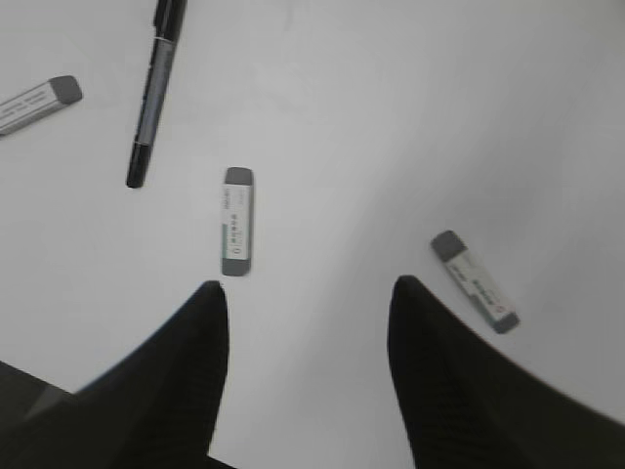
I'm teleoperating. How do I nudge the gripper in its own frame to get to the eraser at [60, 92]?
Left by 14.2cm, up by 2.2cm, forward by 19.2cm.
how far left right up down to get on the pen at [170, 17]
Left by 7.5cm, up by 6.3cm.
How far does the TCP still need to travel forward to reach the level of the pen at [170, 17]?
Approximately 20.0cm.
